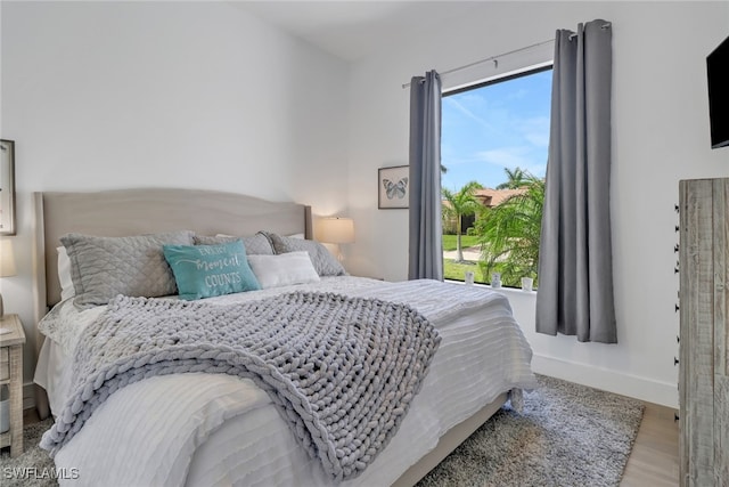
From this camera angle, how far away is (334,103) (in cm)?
396

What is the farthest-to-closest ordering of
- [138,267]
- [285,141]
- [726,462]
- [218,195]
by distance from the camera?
1. [285,141]
2. [218,195]
3. [138,267]
4. [726,462]

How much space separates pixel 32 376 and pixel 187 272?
40.8 inches

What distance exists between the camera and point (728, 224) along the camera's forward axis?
1250mm

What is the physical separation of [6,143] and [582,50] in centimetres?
343

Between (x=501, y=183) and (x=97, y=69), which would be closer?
(x=97, y=69)

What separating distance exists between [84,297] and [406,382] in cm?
165

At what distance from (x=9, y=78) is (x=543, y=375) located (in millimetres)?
3760

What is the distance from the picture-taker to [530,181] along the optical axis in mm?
3055

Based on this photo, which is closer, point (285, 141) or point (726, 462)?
point (726, 462)

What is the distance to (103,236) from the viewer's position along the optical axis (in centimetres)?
234

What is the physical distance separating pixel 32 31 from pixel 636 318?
3943 mm

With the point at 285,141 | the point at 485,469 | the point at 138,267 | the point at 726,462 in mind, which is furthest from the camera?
the point at 285,141

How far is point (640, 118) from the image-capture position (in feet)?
7.88

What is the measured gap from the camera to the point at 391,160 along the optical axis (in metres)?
3.76

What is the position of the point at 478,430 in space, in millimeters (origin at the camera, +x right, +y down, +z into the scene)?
(583, 951, 1967)

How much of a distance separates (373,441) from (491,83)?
3.00m

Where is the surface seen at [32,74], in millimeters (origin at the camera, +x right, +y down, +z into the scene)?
(-1844, -936, 2145)

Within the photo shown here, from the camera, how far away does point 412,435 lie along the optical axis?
1347mm

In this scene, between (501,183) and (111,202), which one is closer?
(111,202)

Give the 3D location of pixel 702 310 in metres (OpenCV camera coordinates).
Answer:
(1.13, 0.23, 1.29)

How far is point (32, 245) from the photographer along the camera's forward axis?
216 centimetres

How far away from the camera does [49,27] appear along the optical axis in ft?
7.22
